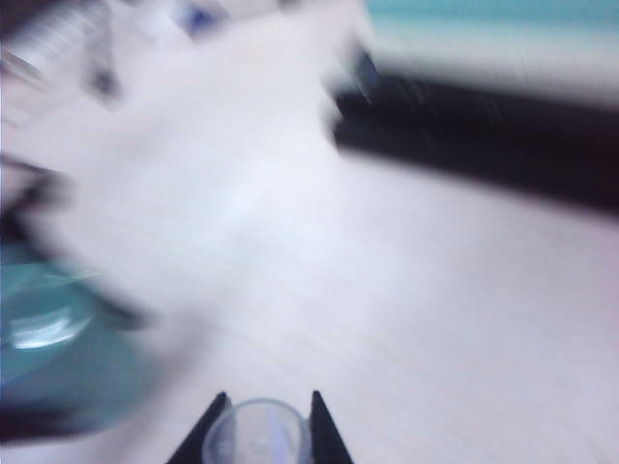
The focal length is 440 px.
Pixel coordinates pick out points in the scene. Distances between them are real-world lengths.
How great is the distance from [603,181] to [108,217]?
0.990ft

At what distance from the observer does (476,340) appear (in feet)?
0.64

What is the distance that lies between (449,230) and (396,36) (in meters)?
0.11

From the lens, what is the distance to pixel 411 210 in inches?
9.61

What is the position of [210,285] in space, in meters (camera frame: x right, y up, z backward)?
(-0.061, -0.032, -0.255)

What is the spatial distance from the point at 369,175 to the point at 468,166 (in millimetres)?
57

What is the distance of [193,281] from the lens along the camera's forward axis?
0.854 ft

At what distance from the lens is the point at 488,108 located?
0.22 metres

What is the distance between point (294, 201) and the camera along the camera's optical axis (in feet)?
0.90

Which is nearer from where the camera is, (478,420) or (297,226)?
(478,420)

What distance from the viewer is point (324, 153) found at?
0.29 meters

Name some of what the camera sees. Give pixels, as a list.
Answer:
- lid (258,435)

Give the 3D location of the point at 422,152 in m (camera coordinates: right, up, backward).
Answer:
(0.061, 0.045, -0.252)

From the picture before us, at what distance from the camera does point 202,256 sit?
0.27 m

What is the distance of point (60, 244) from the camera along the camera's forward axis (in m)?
0.31

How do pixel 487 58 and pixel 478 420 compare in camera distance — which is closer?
pixel 478 420

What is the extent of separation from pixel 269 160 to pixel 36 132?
10.22 inches

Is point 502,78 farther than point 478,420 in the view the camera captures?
Yes
